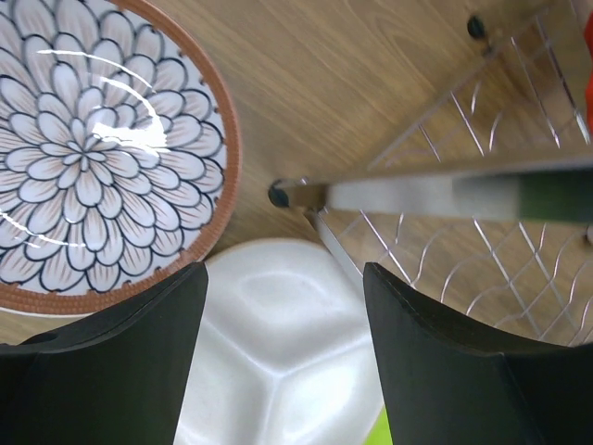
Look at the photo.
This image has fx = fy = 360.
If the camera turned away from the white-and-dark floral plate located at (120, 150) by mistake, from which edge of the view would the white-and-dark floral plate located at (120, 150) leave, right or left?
Left
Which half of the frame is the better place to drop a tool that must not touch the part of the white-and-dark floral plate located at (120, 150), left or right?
Right
